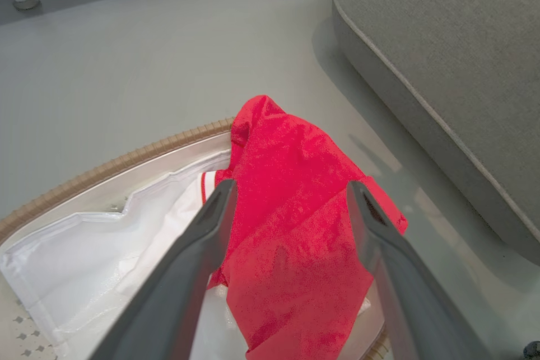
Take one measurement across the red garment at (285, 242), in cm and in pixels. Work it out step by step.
True span ≈ 18.1 cm
Opposite edges: (241, 332), (335, 144)
Span in pixels = √((335 − 241)² + (332 − 144)²) = 210 px
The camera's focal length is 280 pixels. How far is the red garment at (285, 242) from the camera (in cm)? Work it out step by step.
Depth = focal length × true span ÷ span in pixels = 280 × 18.1 ÷ 210 = 24.1 cm
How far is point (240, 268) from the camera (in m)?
0.23
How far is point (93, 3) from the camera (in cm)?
44.3
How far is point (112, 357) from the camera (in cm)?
5.1
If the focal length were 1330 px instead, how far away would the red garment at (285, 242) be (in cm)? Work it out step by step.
Depth = focal length × true span ÷ span in pixels = 1330 × 18.1 ÷ 210 = 114.6 cm
